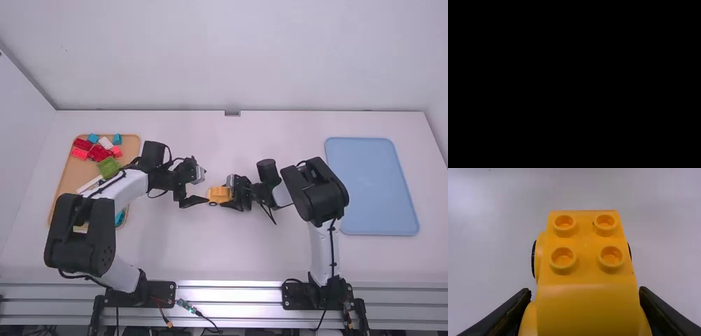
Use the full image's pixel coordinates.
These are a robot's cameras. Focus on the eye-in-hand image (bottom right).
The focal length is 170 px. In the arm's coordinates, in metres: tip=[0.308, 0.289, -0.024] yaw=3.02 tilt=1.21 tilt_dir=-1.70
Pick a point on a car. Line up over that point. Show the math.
Car: pixel (587, 275)
Where the gripper would land: (585, 297)
Error right in the image ≈ 0.001 m
Error up in the image ≈ -0.008 m, after correcting for the viewing angle (in raw pixels, the point is above the landing spot)
Image right, in the arm's axes = (cos(yaw), sin(yaw)) = (cos(3.02), sin(3.02)) = (-0.993, 0.121)
Image up, in the arm's axes = (-sin(yaw), cos(yaw)) = (-0.121, -0.993)
Move = error right × image right + error up × image up = 0.001 × (-0.993, 0.121) + (-0.008) × (-0.121, -0.993) = (0.000, 0.008) m
Target = tip + move = (0.308, 0.289) + (0.000, 0.008) = (0.308, 0.297) m
Length of the move = √(0.000² + 0.008²) = 0.008 m
Lined up before moving (within 0.02 m)? 0.008 < 0.02, so yes
